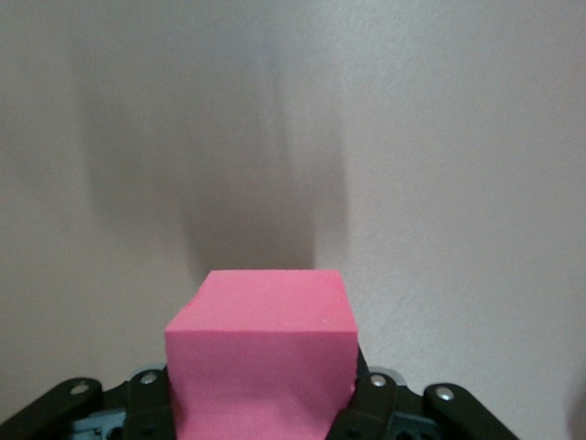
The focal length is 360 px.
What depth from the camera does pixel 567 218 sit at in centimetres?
19.8

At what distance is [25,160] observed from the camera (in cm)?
20.7

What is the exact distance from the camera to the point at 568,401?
0.699 ft

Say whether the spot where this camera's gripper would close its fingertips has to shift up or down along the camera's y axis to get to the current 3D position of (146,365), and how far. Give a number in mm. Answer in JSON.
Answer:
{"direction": "down", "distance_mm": 26}

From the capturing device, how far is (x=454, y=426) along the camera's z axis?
0.302 ft

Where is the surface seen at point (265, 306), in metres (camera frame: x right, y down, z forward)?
(-0.011, 0.029, 0.124)

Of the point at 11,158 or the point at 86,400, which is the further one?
the point at 11,158

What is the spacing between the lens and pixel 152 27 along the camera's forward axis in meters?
0.19

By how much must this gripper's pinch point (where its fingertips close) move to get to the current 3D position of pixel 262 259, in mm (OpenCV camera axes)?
(-9, -41, 44)

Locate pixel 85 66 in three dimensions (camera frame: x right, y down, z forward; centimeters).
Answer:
(-11.9, -8.9, 19.8)

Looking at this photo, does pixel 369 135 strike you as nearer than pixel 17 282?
Yes

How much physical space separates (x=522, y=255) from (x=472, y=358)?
68 mm

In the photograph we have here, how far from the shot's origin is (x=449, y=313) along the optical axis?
20.8 centimetres

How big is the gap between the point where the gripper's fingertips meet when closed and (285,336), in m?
0.07

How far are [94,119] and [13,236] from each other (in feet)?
0.29

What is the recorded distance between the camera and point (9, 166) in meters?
0.21

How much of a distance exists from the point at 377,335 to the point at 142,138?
18.0 cm

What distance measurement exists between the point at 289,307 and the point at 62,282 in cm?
16.9

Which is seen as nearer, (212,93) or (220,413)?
(220,413)

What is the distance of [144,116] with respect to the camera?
20.1cm

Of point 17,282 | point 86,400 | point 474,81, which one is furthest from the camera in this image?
point 17,282

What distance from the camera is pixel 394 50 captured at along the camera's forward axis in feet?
0.62

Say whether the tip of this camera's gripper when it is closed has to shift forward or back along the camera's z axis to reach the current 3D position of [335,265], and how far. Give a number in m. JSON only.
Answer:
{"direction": "forward", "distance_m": 0.043}

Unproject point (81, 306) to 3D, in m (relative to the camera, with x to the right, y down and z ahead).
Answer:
(-0.132, 0.051, 0.218)

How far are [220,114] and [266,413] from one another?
15.3 cm

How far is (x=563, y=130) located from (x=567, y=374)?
0.14 meters

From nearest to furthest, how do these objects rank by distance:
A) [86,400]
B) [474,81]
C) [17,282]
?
[86,400], [474,81], [17,282]
